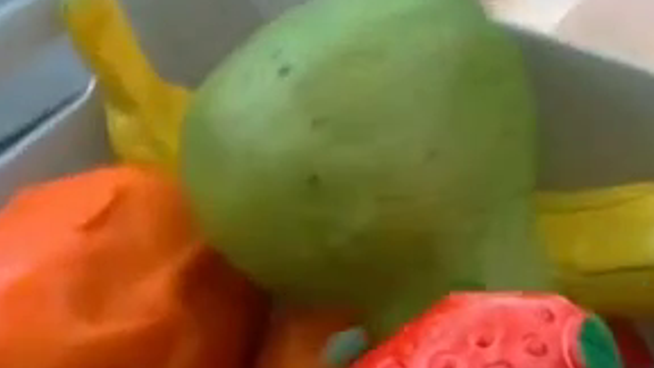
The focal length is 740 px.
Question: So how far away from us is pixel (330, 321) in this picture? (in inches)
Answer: 6.1 in

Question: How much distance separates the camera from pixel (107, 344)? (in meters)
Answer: 0.147 m

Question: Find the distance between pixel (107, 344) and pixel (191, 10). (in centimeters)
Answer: 10.8 cm

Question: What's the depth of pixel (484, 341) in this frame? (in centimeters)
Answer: 9.4 cm

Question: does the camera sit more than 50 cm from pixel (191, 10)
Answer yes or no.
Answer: no

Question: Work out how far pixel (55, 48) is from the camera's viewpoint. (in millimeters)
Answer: 207 mm

